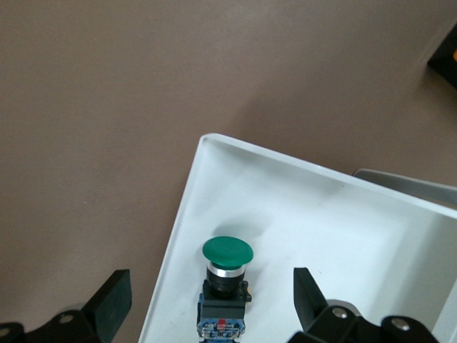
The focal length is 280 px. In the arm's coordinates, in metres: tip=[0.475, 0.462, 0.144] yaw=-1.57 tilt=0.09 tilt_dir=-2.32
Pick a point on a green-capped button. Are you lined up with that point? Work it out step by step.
Green-capped button: pixel (227, 253)
Going straight down, the gripper lands at: (211, 241)
Error right in the image ≈ 0.012 m
Error up in the image ≈ -0.006 m
Image right, in the arm's axes = (cos(yaw), sin(yaw)) = (cos(-1.57), sin(-1.57)) = (0.001, -1.000)
Image up, in the arm's axes = (-sin(yaw), cos(yaw)) = (1.000, 0.001)
Move = error right × image right + error up × image up = 0.012 × (0.001, -1.000) + (-0.006) × (1.000, 0.001) = (-0.006, -0.012) m
Goal = tip + move = (0.475, 0.462) + (-0.006, -0.012) = (0.469, 0.450) m
Length of the move = √((-0.006)² + (-0.012)²) = 0.013 m
Lined up (within 0.02 m)? 0.013 < 0.02, so yes
